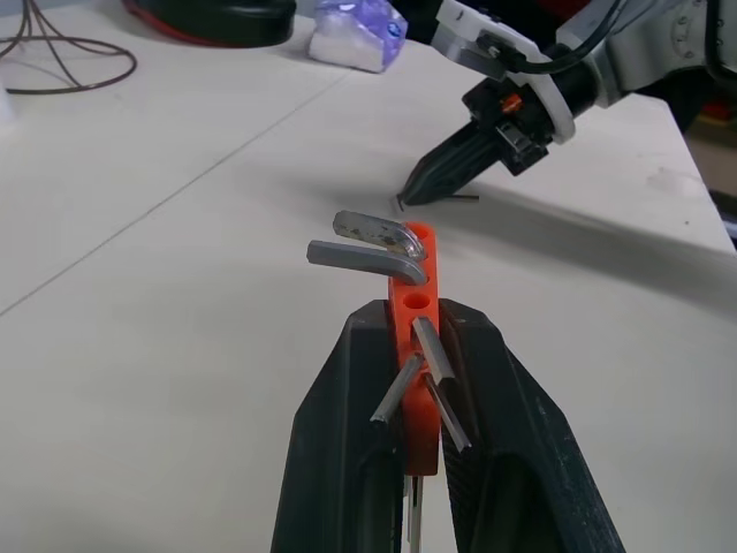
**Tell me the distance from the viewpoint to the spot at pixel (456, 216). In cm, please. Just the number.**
31.8

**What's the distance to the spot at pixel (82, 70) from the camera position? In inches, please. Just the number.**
16.9

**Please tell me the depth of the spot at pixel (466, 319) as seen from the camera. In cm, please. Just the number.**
8.1

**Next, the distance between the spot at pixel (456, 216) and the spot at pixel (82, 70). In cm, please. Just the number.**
38.4

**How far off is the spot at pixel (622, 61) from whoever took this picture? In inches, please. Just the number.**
10.3

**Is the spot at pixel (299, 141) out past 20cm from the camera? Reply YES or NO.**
YES

